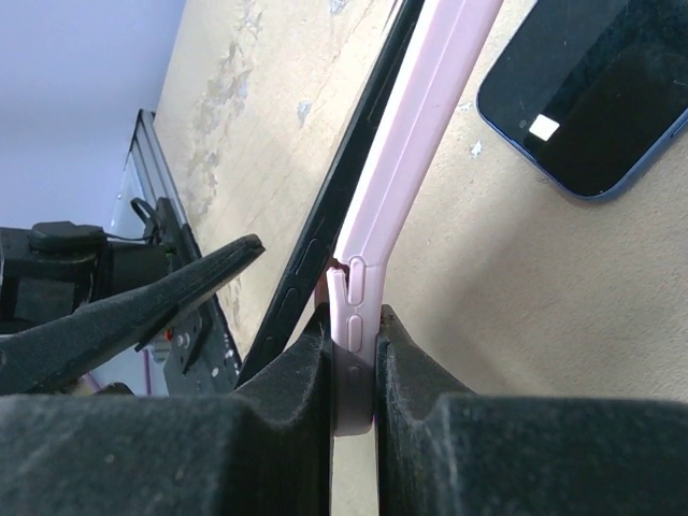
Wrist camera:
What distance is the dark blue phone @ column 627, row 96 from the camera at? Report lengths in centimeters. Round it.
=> Roughly 14 cm.
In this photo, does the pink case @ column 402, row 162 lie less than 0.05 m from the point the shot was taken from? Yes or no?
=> No
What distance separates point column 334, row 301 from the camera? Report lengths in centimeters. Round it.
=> Approximately 10 cm.
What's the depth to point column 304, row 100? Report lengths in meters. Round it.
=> About 0.31 m from the camera.
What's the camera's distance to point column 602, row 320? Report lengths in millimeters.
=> I'd say 149 mm.
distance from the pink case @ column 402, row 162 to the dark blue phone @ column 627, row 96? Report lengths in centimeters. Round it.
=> ~10 cm
